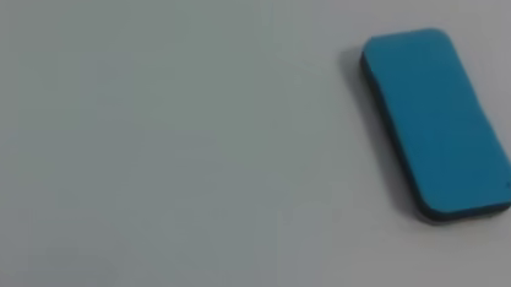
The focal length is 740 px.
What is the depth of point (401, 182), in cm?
46.1
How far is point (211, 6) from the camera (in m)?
0.532
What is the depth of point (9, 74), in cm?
51.3
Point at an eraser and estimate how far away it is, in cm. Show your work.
Location: (440, 123)
Endpoints: (403, 31), (476, 216)
Apparent size = sqrt((476 - 403)**2 + (216 - 31)**2) = 199 px
True size ~ 13.0 cm
Depth = focal length * true size / apparent size = 740 * 13.0 / 199 = 48.3 cm
